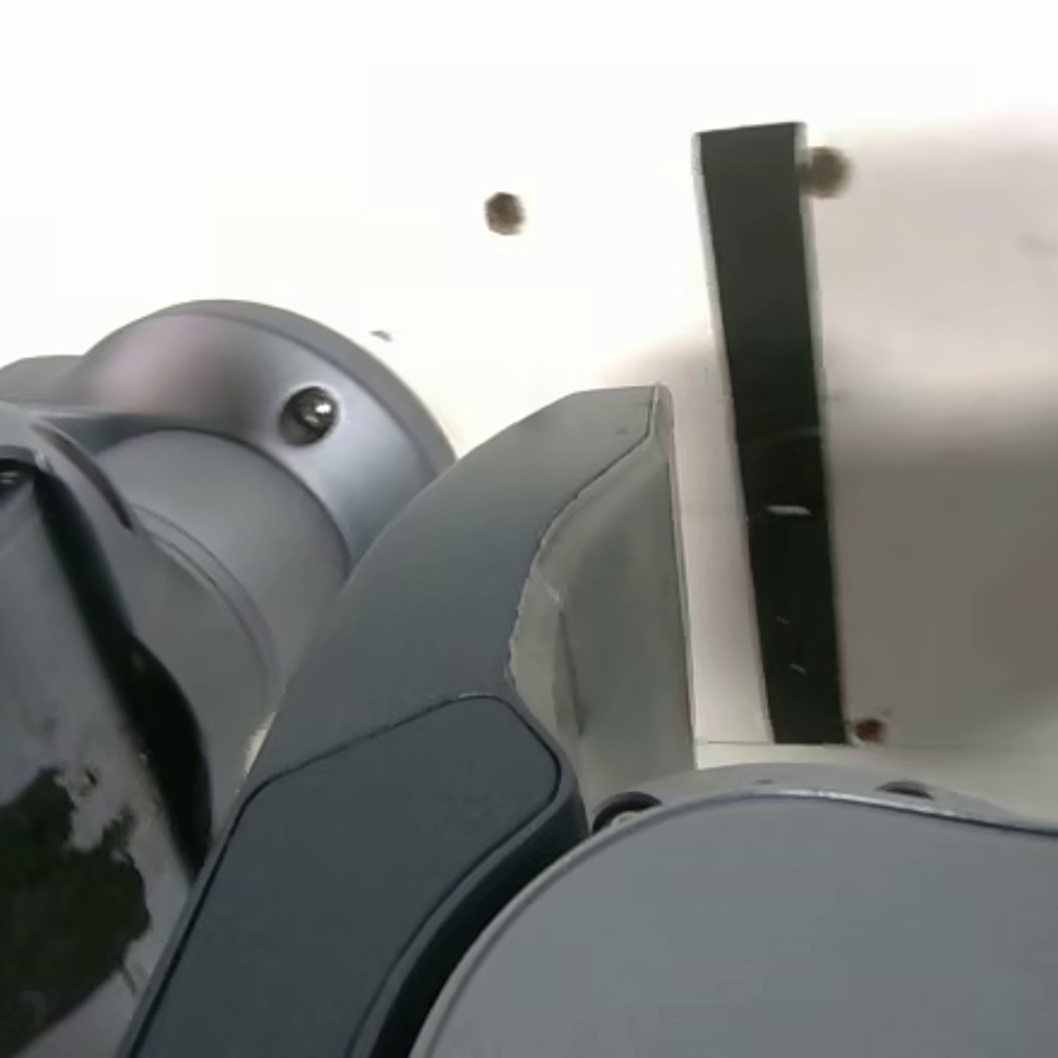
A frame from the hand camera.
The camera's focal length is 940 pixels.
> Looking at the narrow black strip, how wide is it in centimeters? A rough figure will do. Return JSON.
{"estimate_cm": 2}
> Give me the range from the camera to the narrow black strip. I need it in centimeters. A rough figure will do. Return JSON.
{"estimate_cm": 20}
